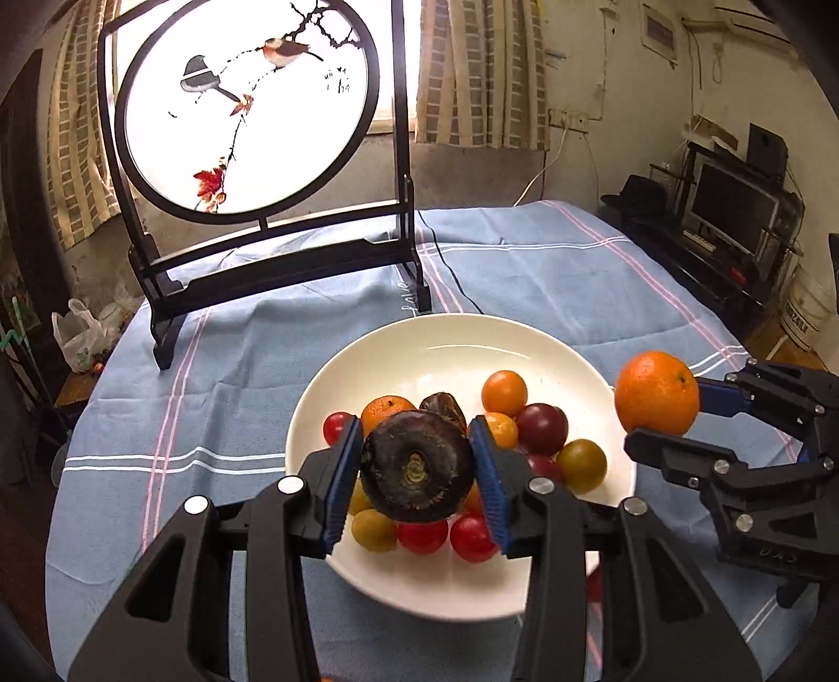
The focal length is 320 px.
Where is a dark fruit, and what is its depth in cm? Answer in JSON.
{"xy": [418, 465], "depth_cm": 10.2}
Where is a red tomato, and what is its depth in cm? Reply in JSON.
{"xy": [420, 538], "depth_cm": 16.1}
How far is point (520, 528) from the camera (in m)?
0.07
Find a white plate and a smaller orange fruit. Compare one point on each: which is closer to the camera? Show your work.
White plate: pixel (415, 358), depth ≈ 29.0 cm
Smaller orange fruit: pixel (505, 389), depth ≈ 23.1 cm
Depths: 23.1 < 29.0
Closer to the camera: smaller orange fruit
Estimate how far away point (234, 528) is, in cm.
6.4
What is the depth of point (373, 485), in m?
0.10
